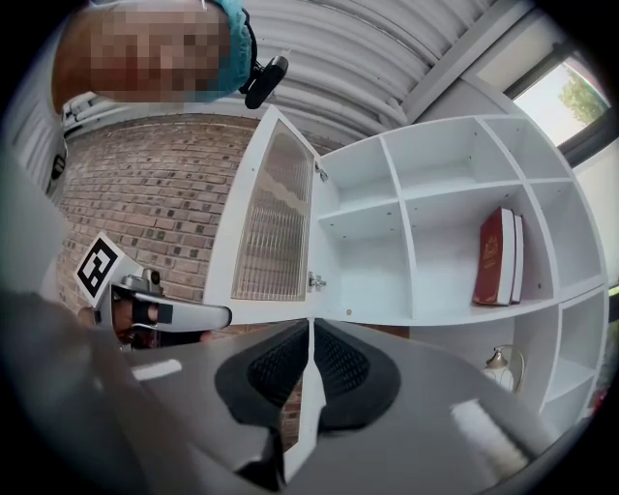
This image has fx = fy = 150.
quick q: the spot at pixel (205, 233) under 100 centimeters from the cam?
yes
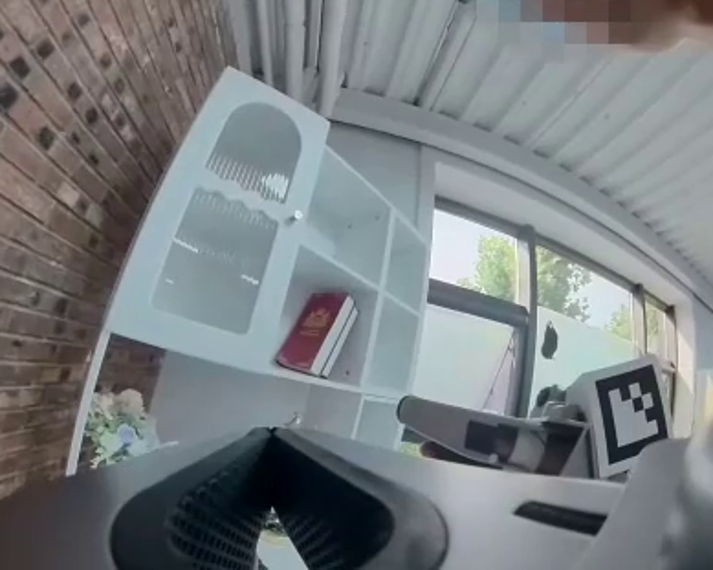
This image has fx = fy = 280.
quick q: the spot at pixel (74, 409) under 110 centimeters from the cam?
yes
